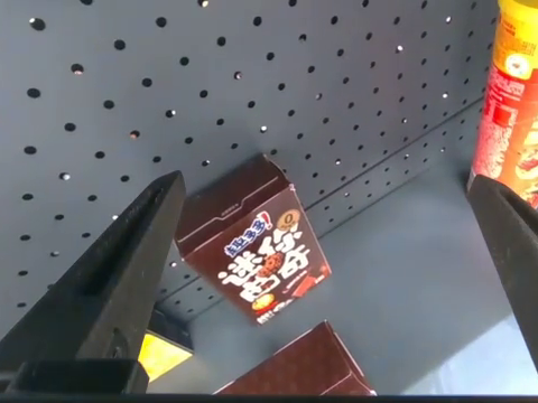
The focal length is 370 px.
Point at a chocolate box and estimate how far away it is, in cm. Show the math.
Pixel: (247, 242)
Edges: (203, 275), (301, 209)
Apparent size = √((301 - 203)² + (275 - 209)²) = 118 px
Real size ≈ 8.9 cm
Depth = focal length · real size / apparent size = 370 · 8.9 / 118 = 27.9 cm
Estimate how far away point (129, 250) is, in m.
0.088
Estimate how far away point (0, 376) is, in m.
0.061
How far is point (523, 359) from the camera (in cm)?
28.6
